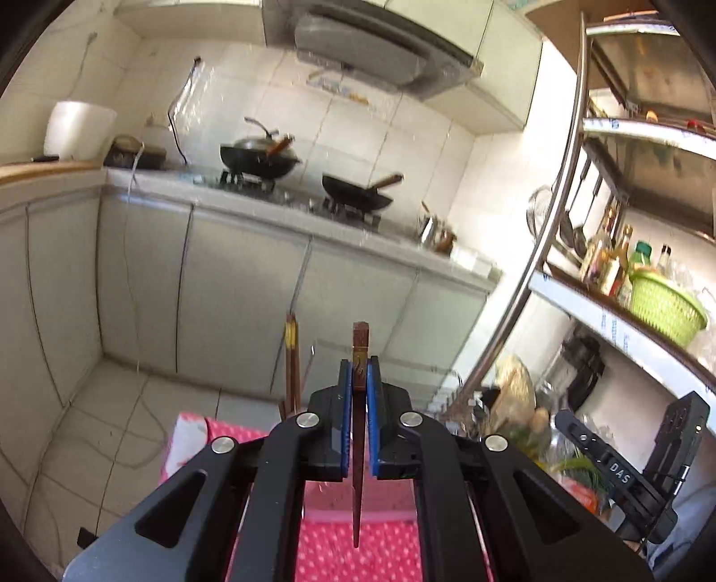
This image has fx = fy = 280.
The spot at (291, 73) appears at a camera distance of 101.4 centimeters.
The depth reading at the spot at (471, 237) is 130.3 centimeters.
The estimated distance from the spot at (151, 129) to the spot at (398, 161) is 134.5 centimeters.
